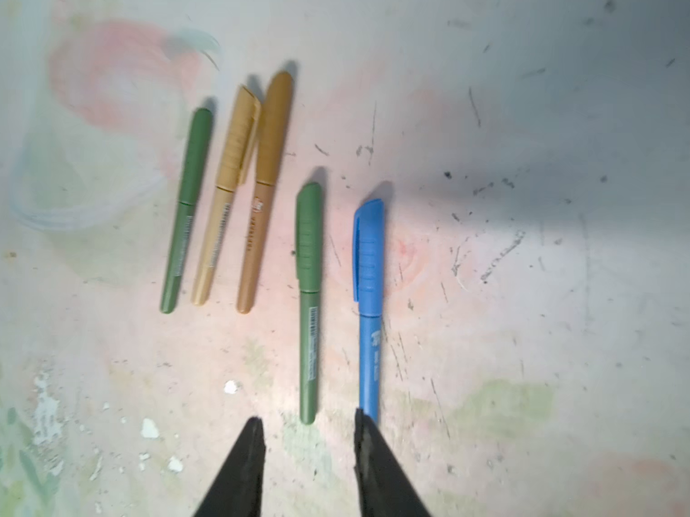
Prompt: State the distance between the gripper fingertips and the green pen near [202, 119]. Roughly is fine.
Response: 0.18 m

Prompt: Can you confirm the blue pen near [368, 225] lies to the right of the end effector? (Y/N)
Response: Y

Prompt: Which one, up or down in the camera frame, makes the tool point straight at the blue pen near [368, 225]?
Response: Up

Prompt: Quick check: fingertips to the blue pen near [368, 225], along the approach axis, how far? Roughly is fine.
Response: 0.09 m

